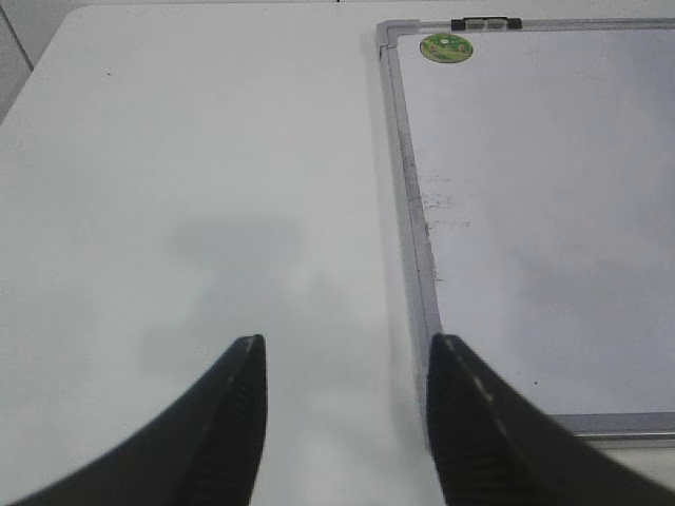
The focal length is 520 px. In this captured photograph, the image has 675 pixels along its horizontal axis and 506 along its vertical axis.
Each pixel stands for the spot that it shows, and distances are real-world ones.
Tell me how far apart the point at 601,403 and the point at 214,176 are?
32.6 centimetres

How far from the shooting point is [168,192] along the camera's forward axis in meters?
0.427

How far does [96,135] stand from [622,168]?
0.455 meters

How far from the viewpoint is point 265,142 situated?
463 millimetres

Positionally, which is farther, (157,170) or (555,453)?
(157,170)

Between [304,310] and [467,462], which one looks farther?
[304,310]

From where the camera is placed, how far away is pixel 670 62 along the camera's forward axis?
20.49 inches

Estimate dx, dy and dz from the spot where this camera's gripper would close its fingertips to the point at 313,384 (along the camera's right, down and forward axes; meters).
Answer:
(-0.018, 0.057, 0.203)

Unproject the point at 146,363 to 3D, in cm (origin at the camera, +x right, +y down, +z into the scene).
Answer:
(-12.2, 8.2, 33.3)

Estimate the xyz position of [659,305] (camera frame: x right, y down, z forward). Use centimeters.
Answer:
(21.6, 4.7, 35.2)

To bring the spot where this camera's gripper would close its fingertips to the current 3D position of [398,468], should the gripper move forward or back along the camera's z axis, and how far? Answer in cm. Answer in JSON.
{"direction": "forward", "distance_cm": 17.2}

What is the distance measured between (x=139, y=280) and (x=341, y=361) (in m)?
0.157

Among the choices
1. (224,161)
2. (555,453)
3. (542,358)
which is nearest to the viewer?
(555,453)

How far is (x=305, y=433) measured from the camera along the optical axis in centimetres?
30.5

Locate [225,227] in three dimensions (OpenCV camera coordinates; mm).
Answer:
(-88, -6, 403)

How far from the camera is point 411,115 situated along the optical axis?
476 mm

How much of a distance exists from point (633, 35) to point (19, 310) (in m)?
0.621

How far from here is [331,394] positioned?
12.55 inches

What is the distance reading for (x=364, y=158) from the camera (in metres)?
0.449

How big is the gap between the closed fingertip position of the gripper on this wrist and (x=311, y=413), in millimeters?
205

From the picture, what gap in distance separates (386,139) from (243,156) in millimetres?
128

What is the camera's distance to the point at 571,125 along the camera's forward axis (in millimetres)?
464

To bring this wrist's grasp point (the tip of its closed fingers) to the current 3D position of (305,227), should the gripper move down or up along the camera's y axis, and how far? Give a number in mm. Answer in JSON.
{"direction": "up", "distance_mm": 42}

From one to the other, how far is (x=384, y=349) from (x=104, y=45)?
1.487 ft

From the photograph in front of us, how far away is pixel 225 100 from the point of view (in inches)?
19.74

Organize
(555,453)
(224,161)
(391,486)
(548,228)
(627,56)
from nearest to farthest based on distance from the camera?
1. (555,453)
2. (391,486)
3. (548,228)
4. (224,161)
5. (627,56)
